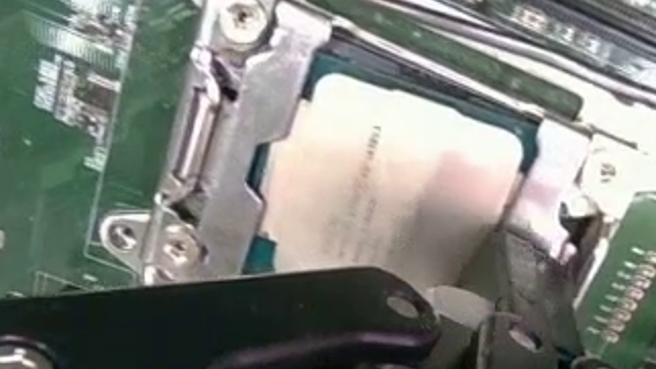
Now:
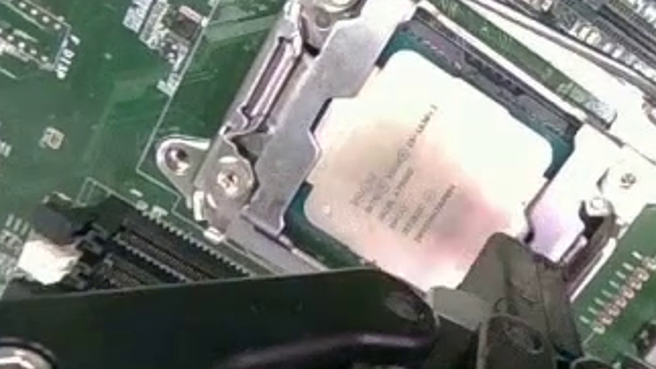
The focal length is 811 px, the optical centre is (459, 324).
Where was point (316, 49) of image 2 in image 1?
[235, 93]
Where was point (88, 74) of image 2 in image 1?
[12, 164]
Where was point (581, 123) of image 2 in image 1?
[541, 119]
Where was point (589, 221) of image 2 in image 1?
[575, 223]
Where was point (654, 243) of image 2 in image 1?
[655, 234]
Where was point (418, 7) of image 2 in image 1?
[333, 26]
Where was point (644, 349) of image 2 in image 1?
out of view
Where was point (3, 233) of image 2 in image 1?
out of view
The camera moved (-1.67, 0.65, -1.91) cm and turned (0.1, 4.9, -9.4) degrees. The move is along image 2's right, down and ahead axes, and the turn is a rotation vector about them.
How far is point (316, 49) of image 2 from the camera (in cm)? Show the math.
In image 1: (235, 93)
Lens distortion: small
Without the rotation = (235, 93) rotated by (-0.1, -4.9, 9.4) degrees = (201, 48)
Shift in x = 201 − 316 = -115 px
Pixels from centre = 201 − 459 = -258 px
Depth = (focal length × move right − pixels from centre × move ahead) ÷ shift = (811 × (-1.67) − (-258) × (-1.91)) ÷ (-115) = (-1354.37 − 492.78) ÷ (-115) = -1847.15 ÷ (-115) = 16.1 cm
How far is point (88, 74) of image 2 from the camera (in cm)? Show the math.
In image 1: (12, 164)
Lens distortion: small
Without the rotation = (12, 164) rotated by (-0.1, -4.9, 9.4) degrees = (-48, 77)
Shift in x = -48 − 88 = -136 px
Pixels from centre = -48 − 459 = -507 px
Depth = (focal length × move right − pixels from centre × move ahead) ÷ shift = (811 × (-1.67) − (-507) × (-1.91)) ÷ (-136) = (-1354.37 − 968.37) ÷ (-136) = -2322.74 ÷ (-136) = 17.1 cm
